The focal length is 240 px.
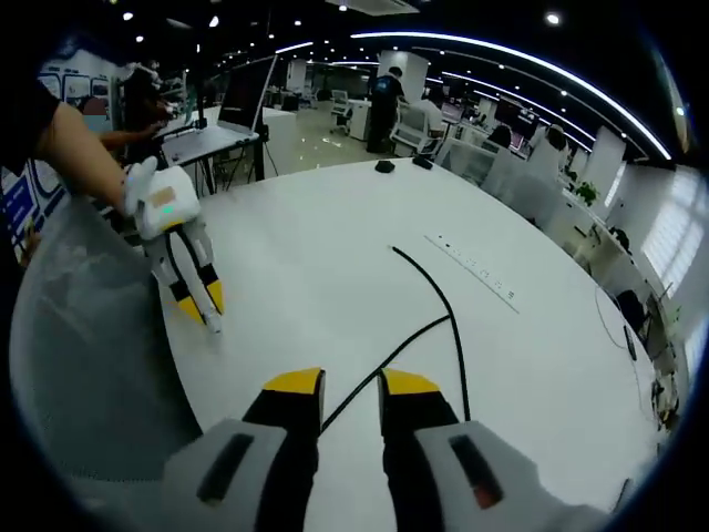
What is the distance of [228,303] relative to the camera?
336mm

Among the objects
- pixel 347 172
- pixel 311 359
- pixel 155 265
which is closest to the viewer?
pixel 155 265

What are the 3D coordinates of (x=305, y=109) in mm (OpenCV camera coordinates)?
(-1305, -4181, 4989)

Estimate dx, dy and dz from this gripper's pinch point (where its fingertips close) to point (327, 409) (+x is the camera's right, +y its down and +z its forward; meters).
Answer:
(-0.038, 0.112, 0.125)

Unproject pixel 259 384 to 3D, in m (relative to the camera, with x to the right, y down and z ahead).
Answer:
(-0.123, 0.149, 0.259)

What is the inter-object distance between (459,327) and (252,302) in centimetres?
35.0

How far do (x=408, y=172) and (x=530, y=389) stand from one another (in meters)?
0.857

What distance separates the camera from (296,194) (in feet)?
1.997

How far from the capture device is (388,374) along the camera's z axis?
3.84 inches

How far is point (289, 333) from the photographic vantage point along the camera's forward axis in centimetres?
32.1

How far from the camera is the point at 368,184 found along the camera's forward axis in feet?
2.353

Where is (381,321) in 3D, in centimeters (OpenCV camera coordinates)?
(4.2, 8.3, 35.9)

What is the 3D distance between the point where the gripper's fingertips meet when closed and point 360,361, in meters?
0.193

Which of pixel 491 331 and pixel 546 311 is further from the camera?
pixel 546 311

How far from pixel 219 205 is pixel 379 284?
0.459m

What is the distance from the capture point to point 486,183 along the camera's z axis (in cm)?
109.9

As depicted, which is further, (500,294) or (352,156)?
(352,156)

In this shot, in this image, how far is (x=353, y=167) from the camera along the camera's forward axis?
814 millimetres

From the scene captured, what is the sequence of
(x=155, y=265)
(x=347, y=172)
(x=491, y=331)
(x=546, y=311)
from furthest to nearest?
(x=347, y=172) > (x=546, y=311) > (x=491, y=331) > (x=155, y=265)

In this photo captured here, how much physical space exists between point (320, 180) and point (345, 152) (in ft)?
9.443

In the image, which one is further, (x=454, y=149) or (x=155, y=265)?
(x=454, y=149)

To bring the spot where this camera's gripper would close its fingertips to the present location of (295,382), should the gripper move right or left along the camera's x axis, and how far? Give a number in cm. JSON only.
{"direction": "left", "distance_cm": 3.0}

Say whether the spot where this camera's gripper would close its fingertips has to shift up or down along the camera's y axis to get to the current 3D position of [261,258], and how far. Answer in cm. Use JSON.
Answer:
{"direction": "up", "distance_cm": 8.1}

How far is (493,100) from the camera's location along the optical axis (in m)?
3.834

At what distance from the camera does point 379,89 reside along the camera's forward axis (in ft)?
8.677

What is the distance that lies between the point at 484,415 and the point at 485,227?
57.8 cm

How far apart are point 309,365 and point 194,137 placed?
776 mm
